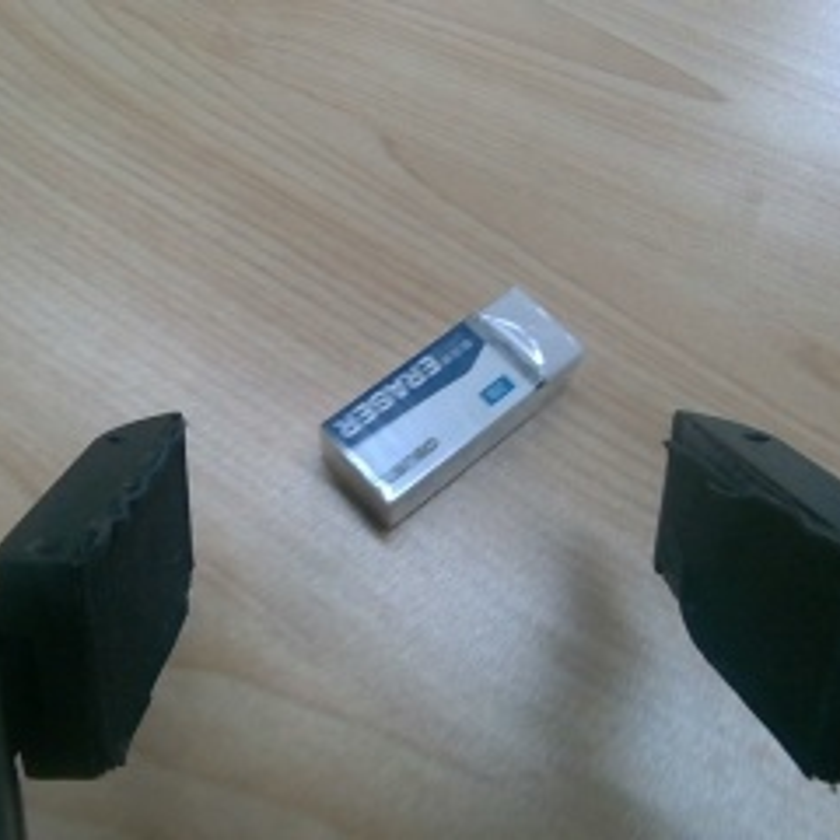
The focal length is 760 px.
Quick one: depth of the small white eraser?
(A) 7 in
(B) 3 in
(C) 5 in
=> C
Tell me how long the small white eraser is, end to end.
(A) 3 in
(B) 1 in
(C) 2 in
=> C
